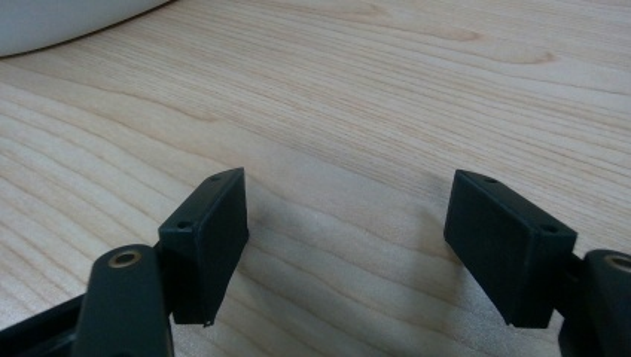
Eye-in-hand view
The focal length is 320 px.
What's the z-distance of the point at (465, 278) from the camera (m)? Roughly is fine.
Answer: About 0.11 m from the camera.
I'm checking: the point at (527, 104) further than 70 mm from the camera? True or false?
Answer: true
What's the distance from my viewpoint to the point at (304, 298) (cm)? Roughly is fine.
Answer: It's roughly 10 cm from the lens.
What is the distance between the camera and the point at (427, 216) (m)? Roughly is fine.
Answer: Estimated at 0.12 m.
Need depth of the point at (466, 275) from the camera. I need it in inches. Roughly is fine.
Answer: Looks like 4 in.
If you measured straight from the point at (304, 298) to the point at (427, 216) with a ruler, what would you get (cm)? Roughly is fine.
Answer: Approximately 5 cm.
